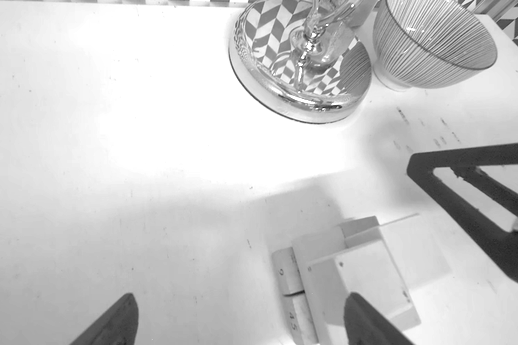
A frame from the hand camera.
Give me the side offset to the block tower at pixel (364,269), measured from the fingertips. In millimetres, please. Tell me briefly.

Close to 60 millimeters to the right.

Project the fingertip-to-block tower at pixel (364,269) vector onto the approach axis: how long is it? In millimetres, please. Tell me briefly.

That'd be 16 millimeters.

